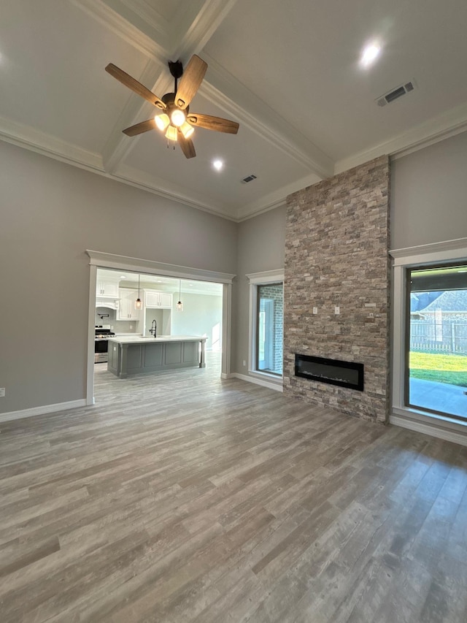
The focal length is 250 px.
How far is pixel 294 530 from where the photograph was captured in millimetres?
1788

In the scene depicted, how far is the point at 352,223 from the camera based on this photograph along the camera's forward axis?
13.4 feet

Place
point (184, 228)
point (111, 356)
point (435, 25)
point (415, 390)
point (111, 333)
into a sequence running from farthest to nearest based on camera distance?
point (111, 333) > point (111, 356) > point (184, 228) > point (415, 390) > point (435, 25)

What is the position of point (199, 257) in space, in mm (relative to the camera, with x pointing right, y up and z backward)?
(-766, 1219, -5680)

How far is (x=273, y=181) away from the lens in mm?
4914

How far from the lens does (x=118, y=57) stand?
262cm

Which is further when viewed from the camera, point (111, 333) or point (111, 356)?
point (111, 333)

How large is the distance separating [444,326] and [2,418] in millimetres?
6259

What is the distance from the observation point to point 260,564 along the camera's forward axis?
153 cm

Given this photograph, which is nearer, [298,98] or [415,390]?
[298,98]

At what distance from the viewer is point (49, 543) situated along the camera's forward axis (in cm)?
166

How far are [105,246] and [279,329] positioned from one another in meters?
3.81

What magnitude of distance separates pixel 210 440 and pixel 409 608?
2114mm

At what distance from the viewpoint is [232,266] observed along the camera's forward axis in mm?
6328

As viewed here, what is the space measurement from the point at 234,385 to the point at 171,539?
3898 millimetres

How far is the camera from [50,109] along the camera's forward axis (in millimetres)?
3270

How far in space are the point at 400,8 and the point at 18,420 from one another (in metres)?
6.24

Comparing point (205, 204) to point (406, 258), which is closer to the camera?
point (406, 258)

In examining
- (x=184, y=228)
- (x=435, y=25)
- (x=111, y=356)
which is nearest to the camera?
(x=435, y=25)

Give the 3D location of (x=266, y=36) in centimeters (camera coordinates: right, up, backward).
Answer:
(32, 262, -240)

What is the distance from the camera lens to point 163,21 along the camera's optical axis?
92.0 inches

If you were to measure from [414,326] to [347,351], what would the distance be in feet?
3.25

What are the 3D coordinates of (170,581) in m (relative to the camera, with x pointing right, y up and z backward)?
(-0.36, -1.53, -1.43)
